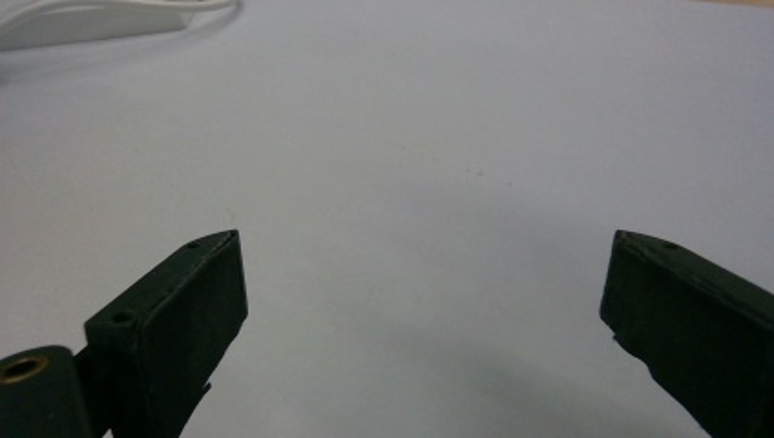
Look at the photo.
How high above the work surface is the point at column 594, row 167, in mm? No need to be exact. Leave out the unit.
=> 0
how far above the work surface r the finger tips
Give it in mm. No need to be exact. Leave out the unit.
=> 43
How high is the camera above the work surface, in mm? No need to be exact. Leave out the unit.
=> 133
